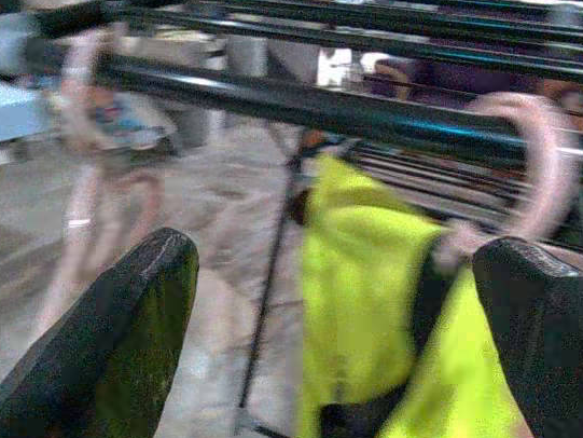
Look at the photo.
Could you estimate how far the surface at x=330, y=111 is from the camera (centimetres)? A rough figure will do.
Looks like 19 cm.
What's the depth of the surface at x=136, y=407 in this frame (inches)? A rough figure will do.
3 in.
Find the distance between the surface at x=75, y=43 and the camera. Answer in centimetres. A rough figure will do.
I'd say 24 cm.
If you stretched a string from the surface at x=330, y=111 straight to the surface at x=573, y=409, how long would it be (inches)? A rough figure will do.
Estimated: 6 in.
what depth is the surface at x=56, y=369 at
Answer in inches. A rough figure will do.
It's roughly 2 in from the lens.
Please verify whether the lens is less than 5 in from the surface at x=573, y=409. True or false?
True
